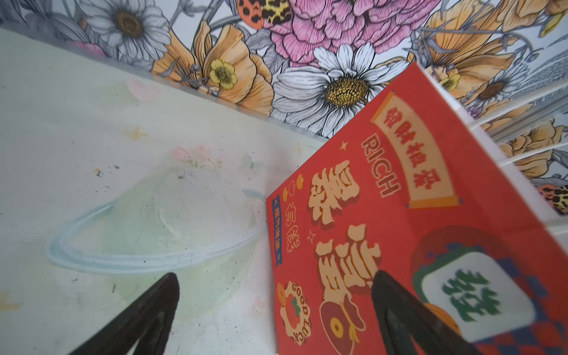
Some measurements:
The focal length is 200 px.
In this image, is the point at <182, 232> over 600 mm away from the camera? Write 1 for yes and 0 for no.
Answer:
0
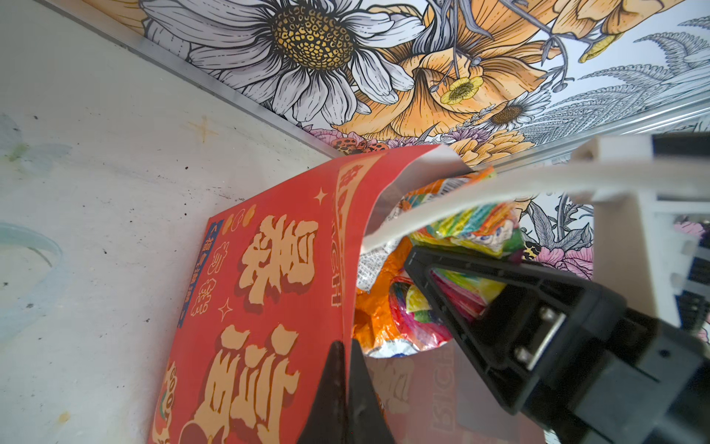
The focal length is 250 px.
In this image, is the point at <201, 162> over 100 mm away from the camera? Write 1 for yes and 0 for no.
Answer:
1
